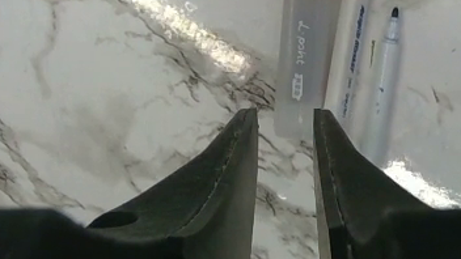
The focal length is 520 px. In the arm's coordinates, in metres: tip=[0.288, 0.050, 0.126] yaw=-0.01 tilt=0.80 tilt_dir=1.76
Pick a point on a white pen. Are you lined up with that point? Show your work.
White pen: at (347, 50)
Going straight down, the gripper lands at: (334, 75)
Error right in the picture ≈ 0.006 m
Error up in the picture ≈ 0.012 m
Picture right, in the arm's axes = (cos(yaw), sin(yaw)) = (cos(-0.01), sin(-0.01)) = (1.000, -0.010)
Picture up, in the arm's axes = (-sin(yaw), cos(yaw)) = (0.010, 1.000)
Move = error right * picture right + error up * picture up = 0.006 * (1.000, -0.010) + 0.012 * (0.010, 1.000) = (0.006, 0.012) m
Goal = tip + move = (0.288, 0.050) + (0.006, 0.012) = (0.294, 0.062) m
Distance to move = sqrt(0.006^2 + 0.012^2) = 0.013 m
Lined up (within 0.02 m)? 0.013 < 0.02, so yes
